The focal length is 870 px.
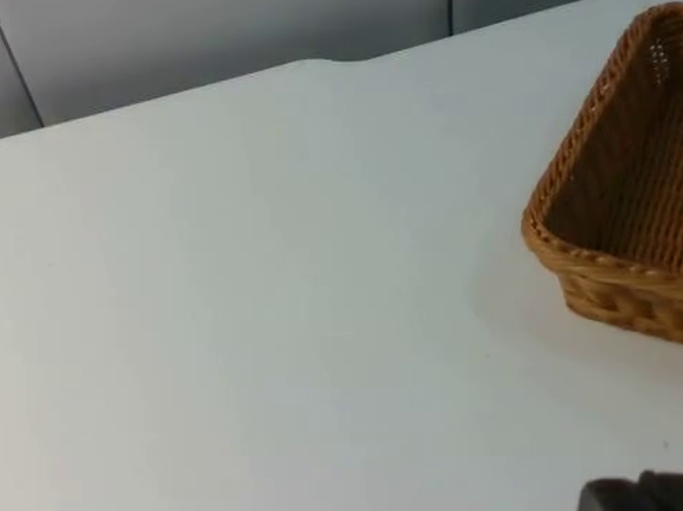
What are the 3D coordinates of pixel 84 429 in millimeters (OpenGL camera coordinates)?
(-154, -105, -515)

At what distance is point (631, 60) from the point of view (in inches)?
24.12

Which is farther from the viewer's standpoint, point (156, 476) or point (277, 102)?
point (277, 102)

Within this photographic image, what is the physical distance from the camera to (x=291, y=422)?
0.501m

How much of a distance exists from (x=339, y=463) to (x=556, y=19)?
484mm

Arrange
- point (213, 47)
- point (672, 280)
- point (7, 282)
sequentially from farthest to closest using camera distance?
point (213, 47) > point (7, 282) > point (672, 280)

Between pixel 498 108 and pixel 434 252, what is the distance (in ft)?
0.560

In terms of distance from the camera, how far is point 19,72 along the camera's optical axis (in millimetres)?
778

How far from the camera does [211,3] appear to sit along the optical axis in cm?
78.3

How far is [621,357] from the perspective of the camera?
50.4cm

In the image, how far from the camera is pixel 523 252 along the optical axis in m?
0.577

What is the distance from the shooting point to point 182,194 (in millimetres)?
669

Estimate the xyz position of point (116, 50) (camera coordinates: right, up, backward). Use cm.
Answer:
(-20.2, 18.4, -78.6)

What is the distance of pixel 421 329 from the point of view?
540mm

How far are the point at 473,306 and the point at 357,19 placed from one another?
39.1cm

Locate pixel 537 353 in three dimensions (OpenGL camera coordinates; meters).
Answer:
(0.115, -0.058, -0.514)

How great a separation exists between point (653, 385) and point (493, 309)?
4.06 inches

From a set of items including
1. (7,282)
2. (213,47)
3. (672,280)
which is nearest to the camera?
(672,280)

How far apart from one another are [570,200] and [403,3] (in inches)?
14.41

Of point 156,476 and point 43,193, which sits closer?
point 156,476

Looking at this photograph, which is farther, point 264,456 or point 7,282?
point 7,282

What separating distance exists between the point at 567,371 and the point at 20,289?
376mm

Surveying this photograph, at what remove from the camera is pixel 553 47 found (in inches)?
29.61
